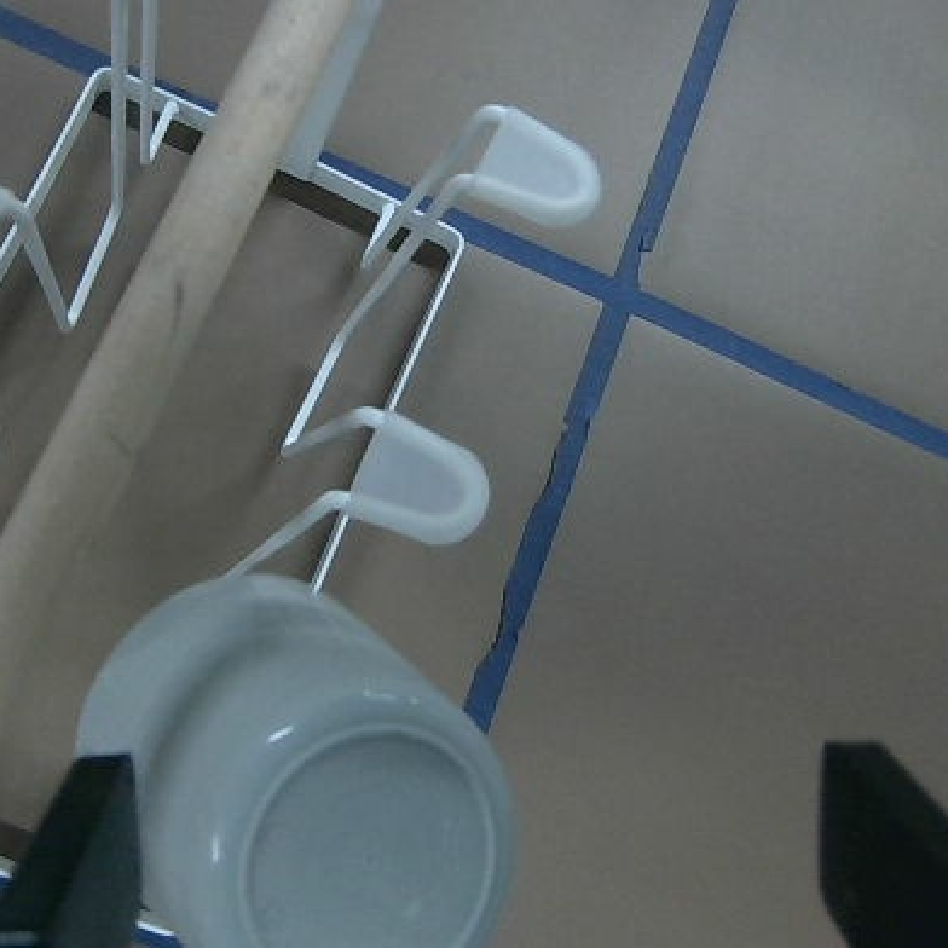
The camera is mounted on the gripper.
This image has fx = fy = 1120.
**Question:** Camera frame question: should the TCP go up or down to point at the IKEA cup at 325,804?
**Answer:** down

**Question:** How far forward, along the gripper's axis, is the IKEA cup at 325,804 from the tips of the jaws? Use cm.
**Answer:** 1.4 centimetres

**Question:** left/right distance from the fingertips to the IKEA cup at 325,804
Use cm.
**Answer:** 2.2 centimetres to the left

